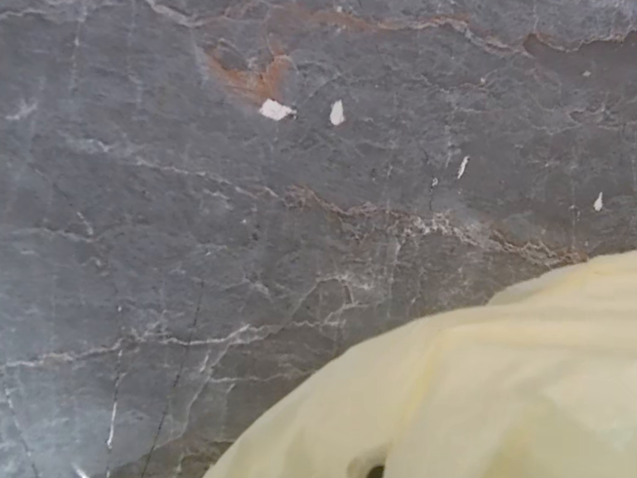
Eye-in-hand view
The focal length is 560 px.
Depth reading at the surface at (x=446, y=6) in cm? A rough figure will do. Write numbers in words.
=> thirteen centimetres
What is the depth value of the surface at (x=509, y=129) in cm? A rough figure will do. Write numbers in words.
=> fourteen centimetres
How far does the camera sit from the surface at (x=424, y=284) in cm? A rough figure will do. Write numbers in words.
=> fourteen centimetres
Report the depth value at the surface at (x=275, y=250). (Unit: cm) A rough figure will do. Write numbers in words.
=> thirteen centimetres
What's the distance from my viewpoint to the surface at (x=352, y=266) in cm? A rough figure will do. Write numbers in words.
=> thirteen centimetres
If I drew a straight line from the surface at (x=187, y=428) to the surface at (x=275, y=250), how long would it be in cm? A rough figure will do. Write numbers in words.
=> four centimetres
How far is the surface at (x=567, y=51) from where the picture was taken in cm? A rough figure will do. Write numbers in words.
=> thirteen centimetres
